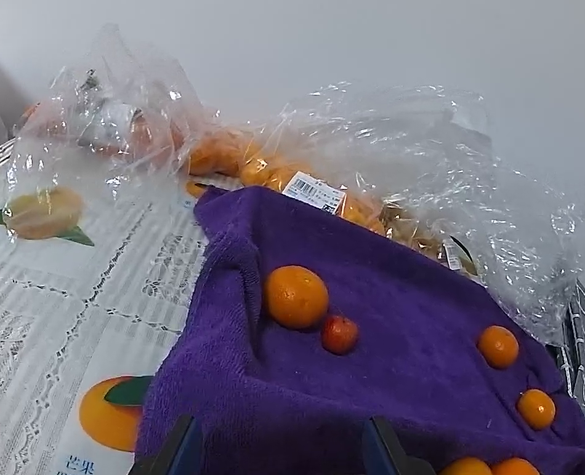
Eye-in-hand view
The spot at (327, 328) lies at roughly 8.8 in from the camera.
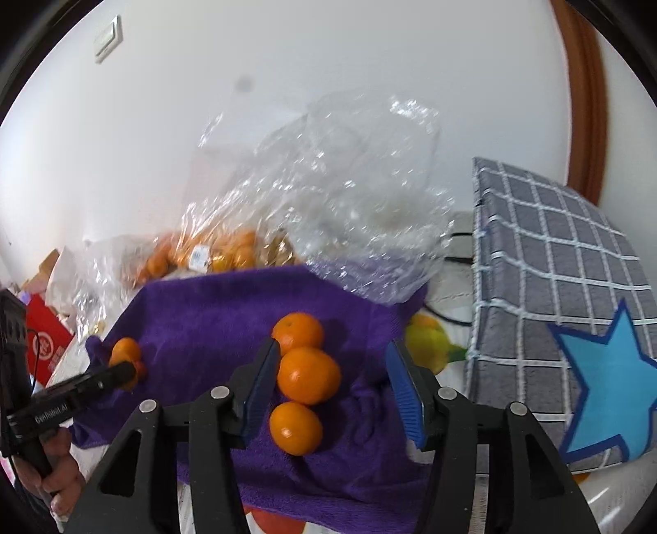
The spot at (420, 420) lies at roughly 2.6 in from the camera.
